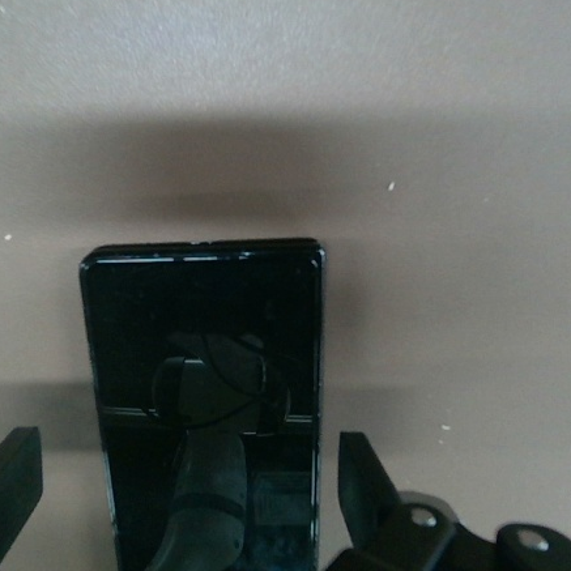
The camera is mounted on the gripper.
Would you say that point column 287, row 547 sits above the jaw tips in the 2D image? No.
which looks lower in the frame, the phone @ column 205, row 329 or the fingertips The fingertips are lower in the frame.
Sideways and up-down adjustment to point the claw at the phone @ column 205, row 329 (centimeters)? Shift it 0.4 centimeters to the right and 4.2 centimeters up.
